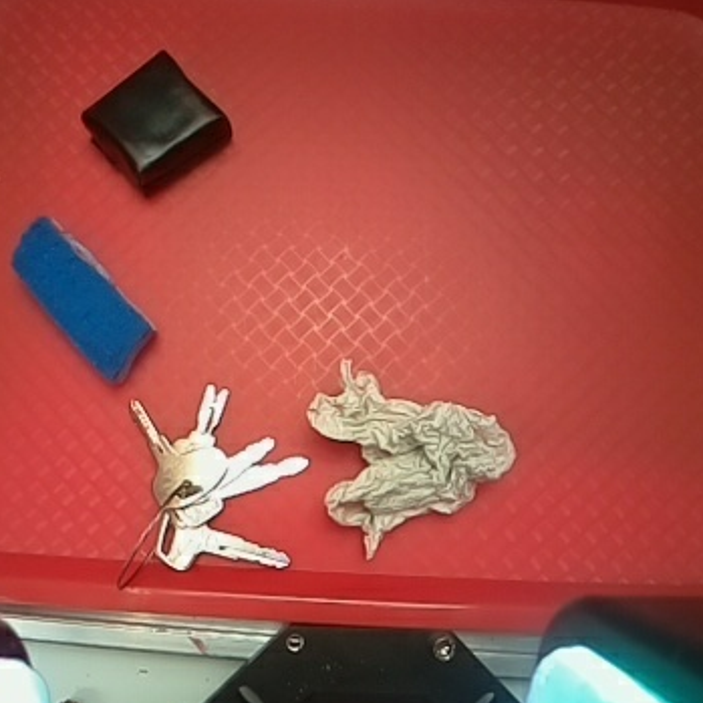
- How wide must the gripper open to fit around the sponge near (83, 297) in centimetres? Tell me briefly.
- Close to 2.9 centimeters.
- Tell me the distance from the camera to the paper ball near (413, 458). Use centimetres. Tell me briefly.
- Maybe 25.8 centimeters.
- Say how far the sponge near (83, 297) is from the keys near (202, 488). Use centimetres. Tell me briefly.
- Approximately 9.2 centimeters.
